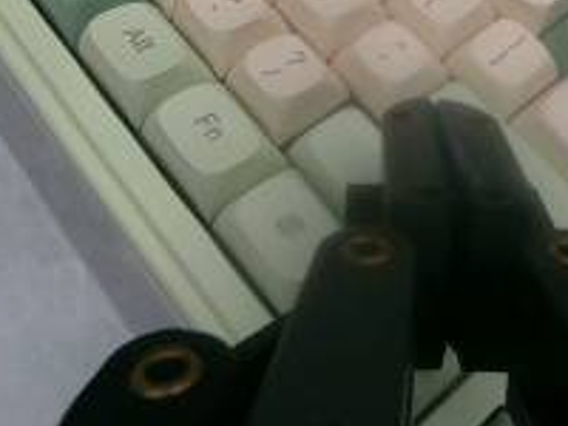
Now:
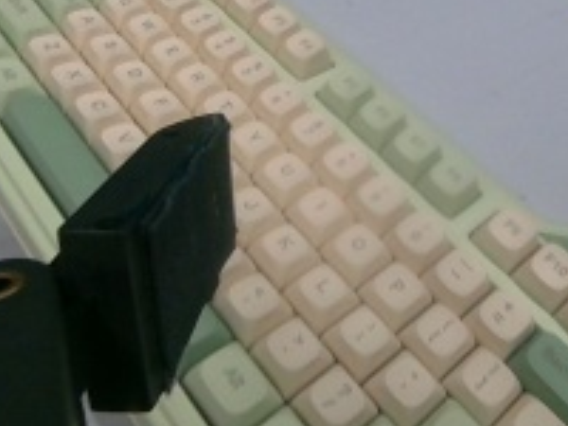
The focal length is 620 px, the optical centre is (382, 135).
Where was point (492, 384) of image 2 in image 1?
[514, 60]
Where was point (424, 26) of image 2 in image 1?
out of view
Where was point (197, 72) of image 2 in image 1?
out of view
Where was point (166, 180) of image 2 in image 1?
on the gripper
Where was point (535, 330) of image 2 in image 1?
out of view
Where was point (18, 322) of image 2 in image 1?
on the gripper
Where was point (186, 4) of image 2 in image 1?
out of view
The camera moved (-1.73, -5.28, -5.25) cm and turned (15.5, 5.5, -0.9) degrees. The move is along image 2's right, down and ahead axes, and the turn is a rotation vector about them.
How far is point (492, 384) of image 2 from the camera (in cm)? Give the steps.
In image 1: (514, 60)
Lens distortion: small
Without the rotation = (514, 60) rotated by (-15.5, -5.5, 0.9) degrees = (453, 230)
Disparity in y = 230 - 384 = -154 px
Pixels from centre = 230 - 135 = 95 px
Depth = (focal length · move down - pixels from centre · move ahead) / disparity = (620 · (-5.28) - 95 · (-5.25)) / (-154) = (-3273.6 - (-498.75)) / (-154) = -2774.85 / (-154) = 18.0 cm
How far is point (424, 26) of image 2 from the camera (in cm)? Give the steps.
In image 1: out of view, so can't triangulate
Estimated depth ≈ 36.2 cm
